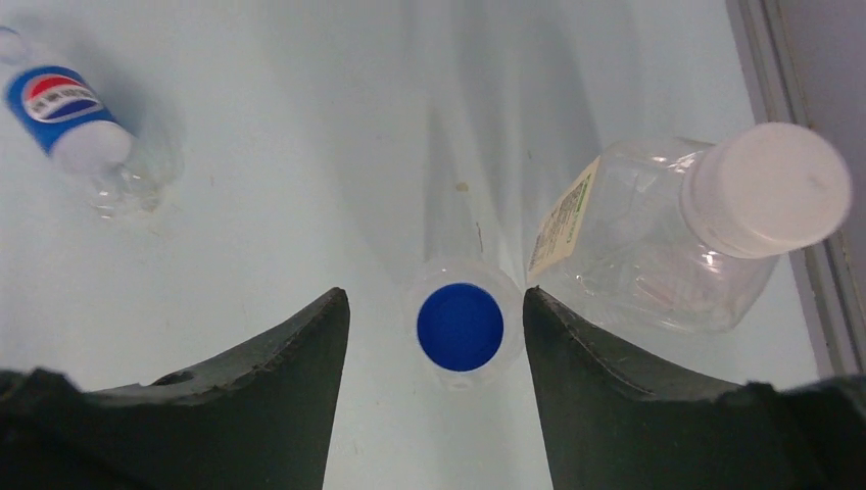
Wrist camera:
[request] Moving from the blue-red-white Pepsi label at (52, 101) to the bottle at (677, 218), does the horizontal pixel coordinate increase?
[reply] yes
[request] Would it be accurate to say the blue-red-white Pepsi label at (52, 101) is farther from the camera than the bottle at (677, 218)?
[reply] yes
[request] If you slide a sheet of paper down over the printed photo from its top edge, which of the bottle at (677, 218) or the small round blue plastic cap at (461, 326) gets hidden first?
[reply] the bottle
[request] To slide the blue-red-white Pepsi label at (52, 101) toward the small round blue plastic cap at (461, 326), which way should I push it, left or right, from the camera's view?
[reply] right
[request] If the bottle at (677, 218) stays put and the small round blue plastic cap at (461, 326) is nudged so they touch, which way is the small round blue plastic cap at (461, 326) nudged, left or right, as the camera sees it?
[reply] right
